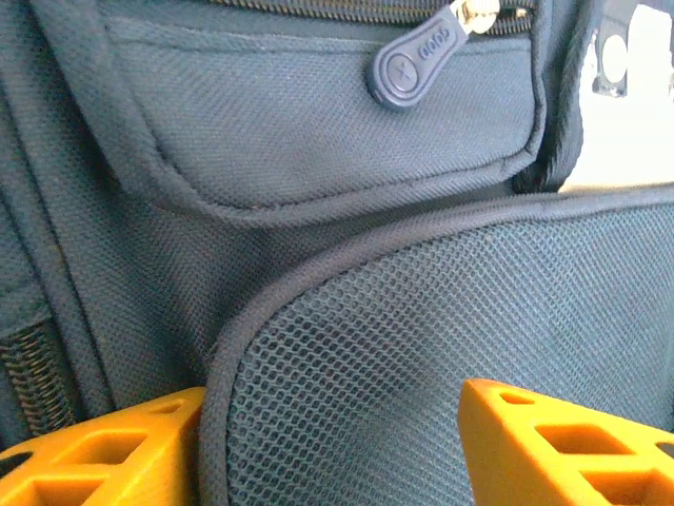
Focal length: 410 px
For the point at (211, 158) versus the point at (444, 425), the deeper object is the point at (444, 425).
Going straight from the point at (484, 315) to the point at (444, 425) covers 3 centimetres.
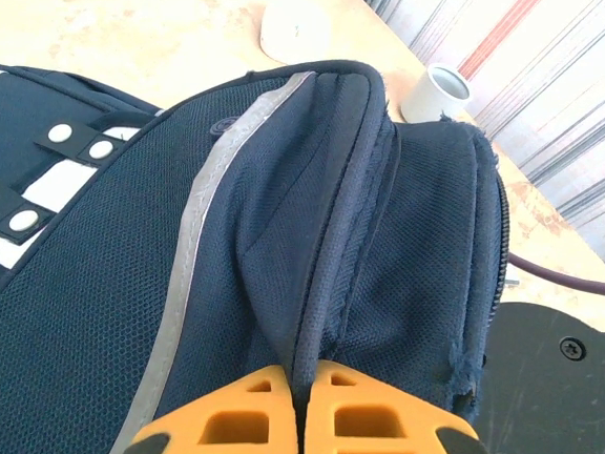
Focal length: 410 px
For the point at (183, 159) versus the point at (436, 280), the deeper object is the point at (183, 159).
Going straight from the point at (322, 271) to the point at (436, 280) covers 3 centimetres.
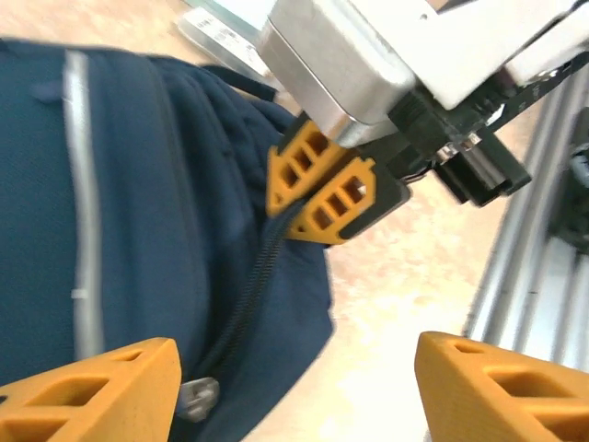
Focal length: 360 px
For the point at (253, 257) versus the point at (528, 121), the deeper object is the point at (528, 121).
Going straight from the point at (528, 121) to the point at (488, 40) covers 38 centimetres.
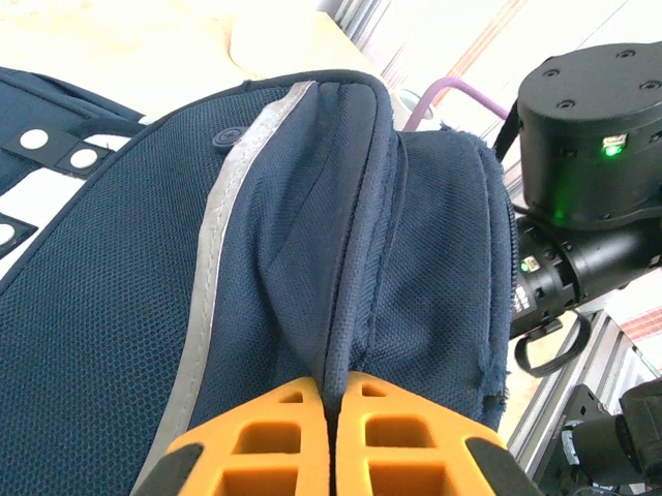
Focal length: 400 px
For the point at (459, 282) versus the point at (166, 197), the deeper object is the point at (166, 197).
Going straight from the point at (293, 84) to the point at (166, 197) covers 7 centimetres.
